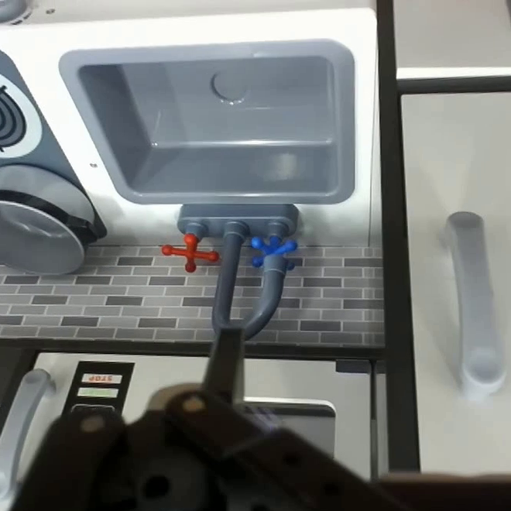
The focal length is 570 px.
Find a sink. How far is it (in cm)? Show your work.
Location: (221, 190)
Edge pixels: (88, 130), (355, 120)
Size in pixels = sqrt((355 - 88)^2 + (130 - 120)^2) = 267 px
True size ≈ 25.7 cm
Distance from the camera = focal length * true size / size in pixels = 570 * 25.7 / 267 = 54.9 cm
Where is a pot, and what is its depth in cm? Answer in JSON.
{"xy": [32, 224], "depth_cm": 60.2}
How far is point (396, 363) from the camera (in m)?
0.272
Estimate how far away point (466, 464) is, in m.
0.241
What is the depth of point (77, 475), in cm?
9.3
